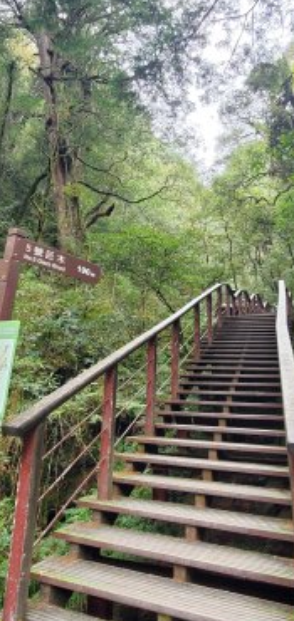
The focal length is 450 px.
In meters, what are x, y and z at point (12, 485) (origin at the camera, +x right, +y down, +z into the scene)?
(-1.13, 1.46, 3.88)

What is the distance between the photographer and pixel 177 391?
15.5 ft

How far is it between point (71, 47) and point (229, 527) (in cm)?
631

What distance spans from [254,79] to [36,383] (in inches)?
344

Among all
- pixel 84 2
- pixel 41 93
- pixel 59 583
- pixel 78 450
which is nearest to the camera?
pixel 59 583

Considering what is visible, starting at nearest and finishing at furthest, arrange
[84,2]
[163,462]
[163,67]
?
[163,462] < [84,2] < [163,67]

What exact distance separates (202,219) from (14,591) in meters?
14.5

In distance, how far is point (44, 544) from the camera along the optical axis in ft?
10.4

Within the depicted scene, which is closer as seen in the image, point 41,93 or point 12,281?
point 12,281

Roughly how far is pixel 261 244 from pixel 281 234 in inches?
97.3

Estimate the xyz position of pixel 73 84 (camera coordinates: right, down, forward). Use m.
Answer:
(-1.80, -5.51, 10.54)

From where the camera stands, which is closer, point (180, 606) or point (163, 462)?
point (180, 606)

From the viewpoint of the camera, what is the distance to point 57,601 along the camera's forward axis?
8.31ft

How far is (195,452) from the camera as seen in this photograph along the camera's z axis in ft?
13.4

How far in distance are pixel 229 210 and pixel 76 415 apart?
11.4 metres

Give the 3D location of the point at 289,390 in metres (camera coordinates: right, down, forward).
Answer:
(0.79, 0.43, 2.51)

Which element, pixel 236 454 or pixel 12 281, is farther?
pixel 236 454

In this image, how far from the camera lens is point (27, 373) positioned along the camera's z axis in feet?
15.2

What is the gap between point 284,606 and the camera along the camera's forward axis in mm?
2186

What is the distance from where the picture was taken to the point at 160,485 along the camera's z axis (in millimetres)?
3141

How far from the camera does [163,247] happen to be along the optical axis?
7.51 meters

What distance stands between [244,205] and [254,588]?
42.7 ft

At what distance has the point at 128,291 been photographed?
7714mm
